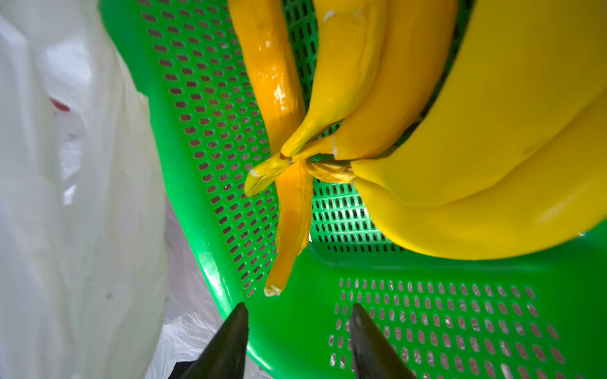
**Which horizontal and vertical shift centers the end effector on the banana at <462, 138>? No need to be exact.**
right: 6 centimetres; up: 7 centimetres

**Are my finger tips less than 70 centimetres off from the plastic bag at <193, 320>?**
yep

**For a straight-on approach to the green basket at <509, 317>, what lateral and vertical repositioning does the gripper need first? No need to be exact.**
right: 14 centimetres; down: 4 centimetres

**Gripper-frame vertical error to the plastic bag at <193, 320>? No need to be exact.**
down: 27 centimetres

